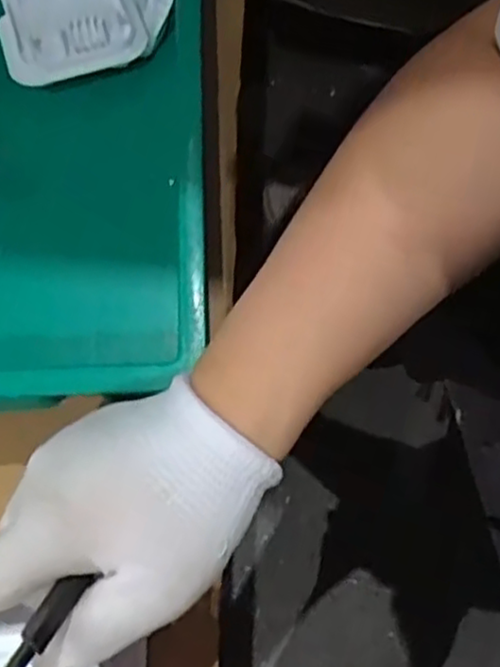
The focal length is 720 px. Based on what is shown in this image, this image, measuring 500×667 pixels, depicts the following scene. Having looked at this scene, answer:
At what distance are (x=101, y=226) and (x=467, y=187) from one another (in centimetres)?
21.8

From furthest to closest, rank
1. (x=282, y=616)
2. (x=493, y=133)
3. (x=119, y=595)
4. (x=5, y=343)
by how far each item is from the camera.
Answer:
1. (x=282, y=616)
2. (x=5, y=343)
3. (x=493, y=133)
4. (x=119, y=595)

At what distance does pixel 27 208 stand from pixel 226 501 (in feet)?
0.831

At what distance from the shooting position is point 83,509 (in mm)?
250

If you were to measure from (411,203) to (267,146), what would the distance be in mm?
628

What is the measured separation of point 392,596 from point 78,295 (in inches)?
20.16

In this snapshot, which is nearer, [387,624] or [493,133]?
[493,133]

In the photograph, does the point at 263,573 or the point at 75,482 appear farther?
the point at 263,573

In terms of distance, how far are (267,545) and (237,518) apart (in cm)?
53.7

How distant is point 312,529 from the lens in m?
0.772

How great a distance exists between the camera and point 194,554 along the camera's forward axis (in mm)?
250

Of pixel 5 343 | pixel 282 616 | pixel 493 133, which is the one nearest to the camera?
pixel 493 133

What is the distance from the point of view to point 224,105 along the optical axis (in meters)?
0.475

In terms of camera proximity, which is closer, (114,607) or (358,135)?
(114,607)

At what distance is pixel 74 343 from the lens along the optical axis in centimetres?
41.9

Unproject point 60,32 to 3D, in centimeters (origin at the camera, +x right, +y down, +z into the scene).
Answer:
(-11.8, -18.9, 43.4)

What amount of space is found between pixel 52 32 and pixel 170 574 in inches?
13.50

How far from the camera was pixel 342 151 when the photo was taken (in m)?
0.296

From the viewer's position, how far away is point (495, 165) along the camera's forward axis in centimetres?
29.4

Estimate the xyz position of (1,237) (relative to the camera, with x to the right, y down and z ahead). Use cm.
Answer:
(-15.2, -5.8, 42.6)

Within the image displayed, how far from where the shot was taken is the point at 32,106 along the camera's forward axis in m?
0.439

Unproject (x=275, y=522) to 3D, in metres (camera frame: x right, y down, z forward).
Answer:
(0.026, 0.200, 0.774)

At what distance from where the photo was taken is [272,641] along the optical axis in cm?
74.7
